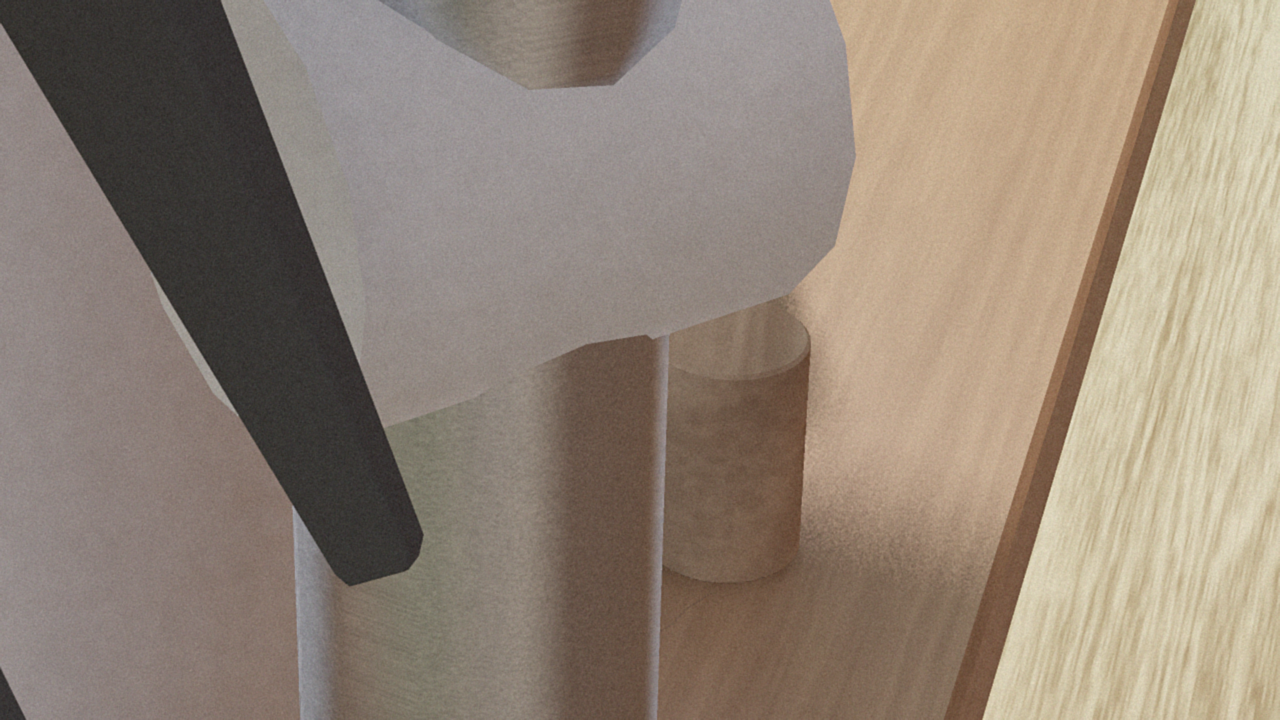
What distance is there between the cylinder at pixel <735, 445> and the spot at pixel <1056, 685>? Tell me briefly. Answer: I'd say 158.8 cm.
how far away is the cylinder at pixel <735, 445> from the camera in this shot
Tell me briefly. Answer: Estimated at 59.4 cm.
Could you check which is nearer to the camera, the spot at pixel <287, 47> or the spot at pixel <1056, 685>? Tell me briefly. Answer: Pretty sure it's the spot at pixel <287, 47>.
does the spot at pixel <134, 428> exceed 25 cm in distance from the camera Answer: Yes.
